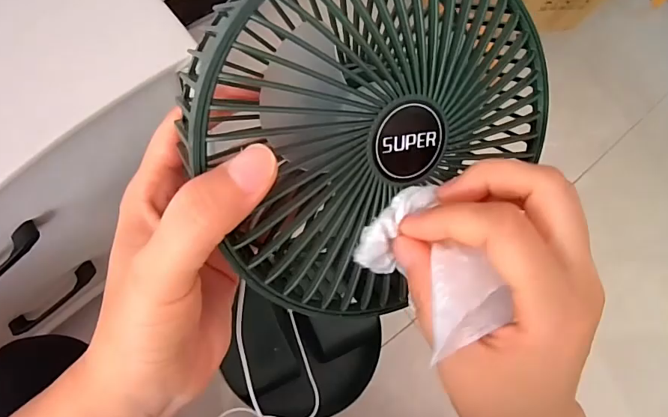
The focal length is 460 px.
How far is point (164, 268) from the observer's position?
0.14m

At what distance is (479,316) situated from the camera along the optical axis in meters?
0.16

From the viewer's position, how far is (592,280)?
6.06 inches

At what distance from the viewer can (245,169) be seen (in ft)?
0.47

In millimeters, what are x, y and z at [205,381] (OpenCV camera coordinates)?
(-57, 74, 185)

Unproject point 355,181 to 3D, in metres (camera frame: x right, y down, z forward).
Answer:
(0.008, -0.010, 0.176)

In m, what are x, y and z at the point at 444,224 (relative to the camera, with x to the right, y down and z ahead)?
(0.040, 0.005, 0.167)

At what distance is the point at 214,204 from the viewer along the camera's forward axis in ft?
0.45

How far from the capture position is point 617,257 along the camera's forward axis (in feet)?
6.50

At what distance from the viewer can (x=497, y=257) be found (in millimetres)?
152

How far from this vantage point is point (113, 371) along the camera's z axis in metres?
0.15

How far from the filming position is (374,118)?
0.17 metres
